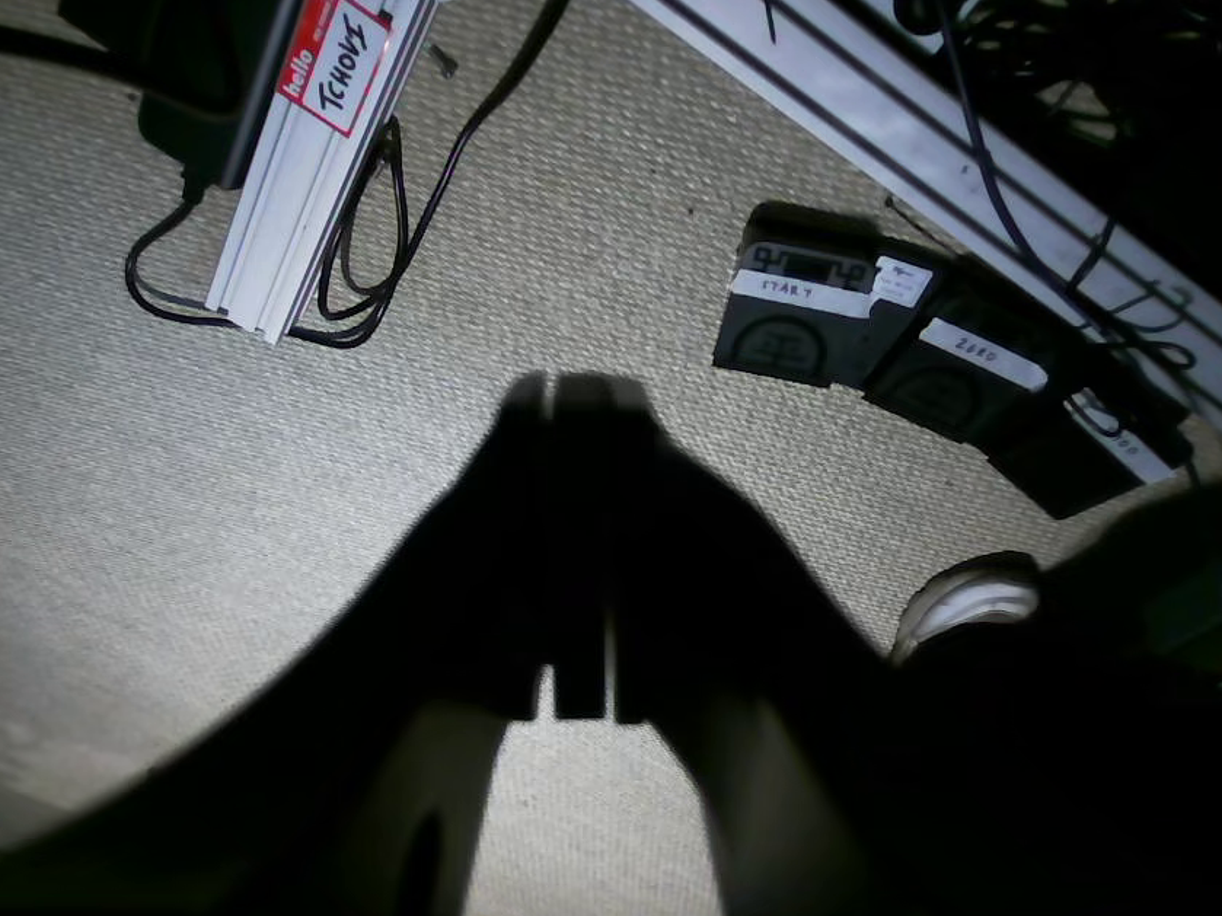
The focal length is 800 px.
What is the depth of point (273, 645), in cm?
94.9
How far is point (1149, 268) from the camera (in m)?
0.501
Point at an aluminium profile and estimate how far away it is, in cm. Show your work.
Pixel: (316, 144)
Endpoints: (266, 113), (367, 156)
Size in pixels = sqrt((367 - 266)**2 + (156 - 113)**2) = 110 px
Real size ~ 6.5 cm
Distance from the camera = focal length * real size / size in pixels = 800 * 6.5 / 110 = 47.3 cm
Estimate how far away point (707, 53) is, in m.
0.463
